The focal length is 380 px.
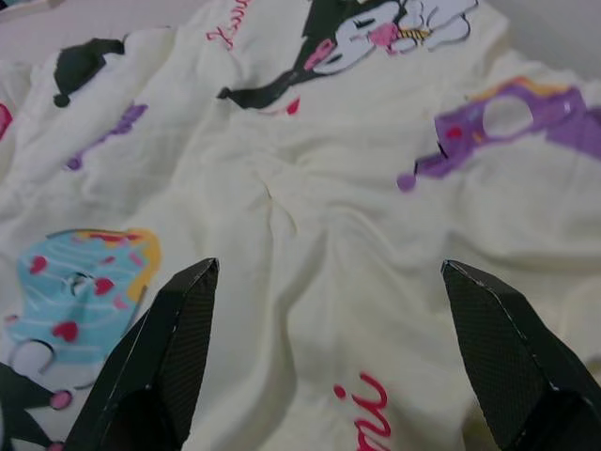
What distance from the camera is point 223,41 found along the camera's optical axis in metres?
0.465

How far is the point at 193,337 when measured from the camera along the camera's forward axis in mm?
86

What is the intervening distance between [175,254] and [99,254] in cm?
6.8

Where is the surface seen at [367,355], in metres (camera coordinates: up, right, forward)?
(-0.065, 0.033, 0.188)

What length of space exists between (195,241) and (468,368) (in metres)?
0.222

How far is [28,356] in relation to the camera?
0.742 feet

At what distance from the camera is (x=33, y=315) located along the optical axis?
249 millimetres

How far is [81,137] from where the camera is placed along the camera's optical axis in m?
0.426

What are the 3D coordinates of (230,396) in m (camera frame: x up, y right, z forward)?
(-0.090, -0.036, 0.200)

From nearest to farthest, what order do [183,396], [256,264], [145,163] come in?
[183,396], [256,264], [145,163]

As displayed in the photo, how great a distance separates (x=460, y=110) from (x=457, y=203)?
71 mm

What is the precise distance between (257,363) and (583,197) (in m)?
0.181

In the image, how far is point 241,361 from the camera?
205mm

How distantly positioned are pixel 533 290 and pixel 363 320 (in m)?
0.084

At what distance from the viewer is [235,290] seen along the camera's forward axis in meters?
0.233

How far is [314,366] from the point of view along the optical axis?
0.635 feet

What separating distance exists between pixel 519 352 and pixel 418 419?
114 mm

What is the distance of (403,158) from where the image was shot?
0.847 ft

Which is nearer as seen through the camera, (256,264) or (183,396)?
(183,396)

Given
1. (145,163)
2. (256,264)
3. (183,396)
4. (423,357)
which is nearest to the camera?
(183,396)

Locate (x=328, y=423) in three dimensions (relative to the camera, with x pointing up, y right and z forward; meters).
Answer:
(-0.094, 0.013, 0.180)

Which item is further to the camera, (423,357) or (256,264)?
(256,264)

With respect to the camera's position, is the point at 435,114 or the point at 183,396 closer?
the point at 183,396
